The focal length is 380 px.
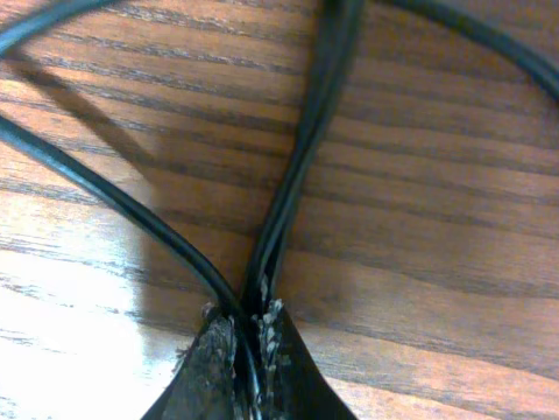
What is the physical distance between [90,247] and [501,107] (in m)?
0.108

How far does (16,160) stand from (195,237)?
0.155ft

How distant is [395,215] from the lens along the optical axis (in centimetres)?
9.9

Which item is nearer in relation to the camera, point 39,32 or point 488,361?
point 39,32

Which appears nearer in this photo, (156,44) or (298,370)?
(298,370)

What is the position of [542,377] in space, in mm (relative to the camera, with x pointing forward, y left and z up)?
(111, -72, -46)

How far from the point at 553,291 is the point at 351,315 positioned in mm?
54

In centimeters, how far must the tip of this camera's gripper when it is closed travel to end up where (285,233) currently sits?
3.1

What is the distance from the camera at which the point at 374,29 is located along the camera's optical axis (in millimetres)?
91

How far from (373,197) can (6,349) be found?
10.3cm

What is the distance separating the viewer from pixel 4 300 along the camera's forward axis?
0.090m

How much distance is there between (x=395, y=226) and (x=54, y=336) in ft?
0.304

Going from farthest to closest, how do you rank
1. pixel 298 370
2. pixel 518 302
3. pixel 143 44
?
pixel 518 302 > pixel 143 44 > pixel 298 370

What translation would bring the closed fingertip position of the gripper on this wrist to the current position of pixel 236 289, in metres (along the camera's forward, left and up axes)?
(0.002, 0.001, 0.014)

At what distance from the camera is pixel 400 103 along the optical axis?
95 millimetres

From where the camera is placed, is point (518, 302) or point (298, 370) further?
point (518, 302)

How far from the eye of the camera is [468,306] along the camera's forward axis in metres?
0.105

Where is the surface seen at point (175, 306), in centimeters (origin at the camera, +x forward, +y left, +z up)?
(9.6, 2.7, -2.5)

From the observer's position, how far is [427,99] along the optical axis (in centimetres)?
9.5

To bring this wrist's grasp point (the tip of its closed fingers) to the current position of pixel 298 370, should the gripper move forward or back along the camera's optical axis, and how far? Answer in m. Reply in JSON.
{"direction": "back", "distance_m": 0.030}

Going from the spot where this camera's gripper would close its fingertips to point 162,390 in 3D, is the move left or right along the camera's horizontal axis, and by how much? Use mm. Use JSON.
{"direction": "left", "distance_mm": 21}

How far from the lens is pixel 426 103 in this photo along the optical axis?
95mm

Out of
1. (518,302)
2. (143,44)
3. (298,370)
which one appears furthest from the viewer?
(518,302)

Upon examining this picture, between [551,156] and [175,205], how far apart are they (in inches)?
3.74

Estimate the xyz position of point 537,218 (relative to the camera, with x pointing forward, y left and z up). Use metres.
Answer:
(0.103, -0.066, -0.002)

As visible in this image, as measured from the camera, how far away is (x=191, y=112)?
3.50 inches

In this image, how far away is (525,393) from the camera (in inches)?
4.37
